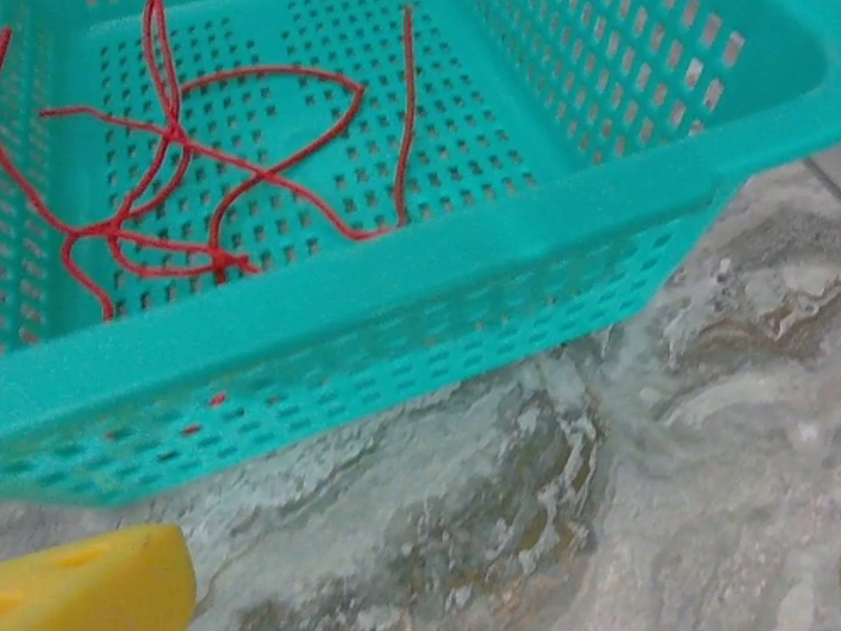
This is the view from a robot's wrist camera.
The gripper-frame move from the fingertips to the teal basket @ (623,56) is 0.038 m right, 0.052 m up and 0.170 m forward.
